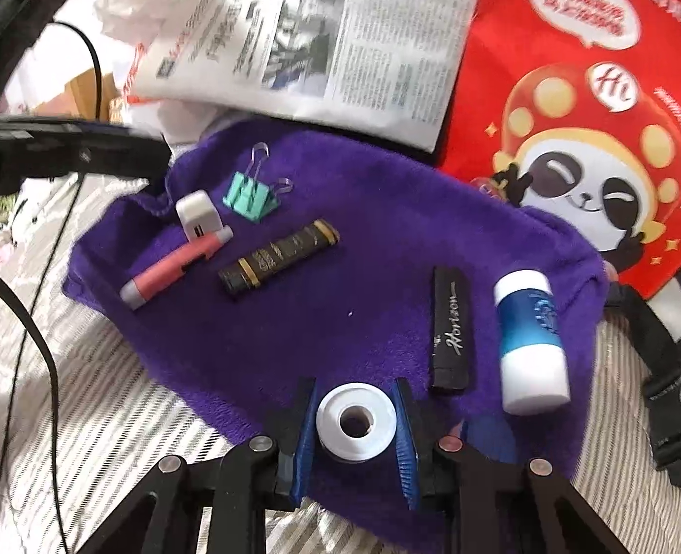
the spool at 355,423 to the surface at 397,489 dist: 0.05 metres
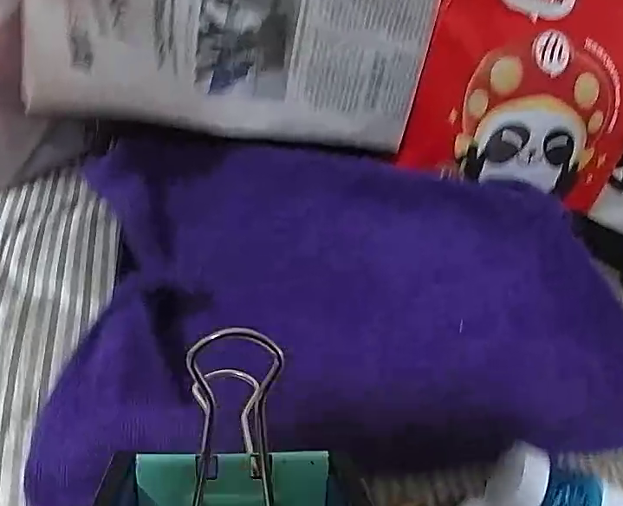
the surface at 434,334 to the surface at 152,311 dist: 0.16 metres
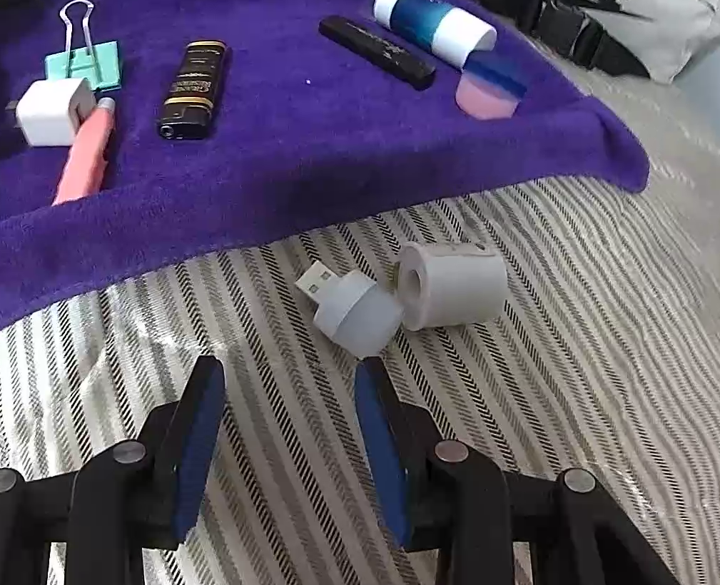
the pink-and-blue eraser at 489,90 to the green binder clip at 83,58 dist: 0.21 metres
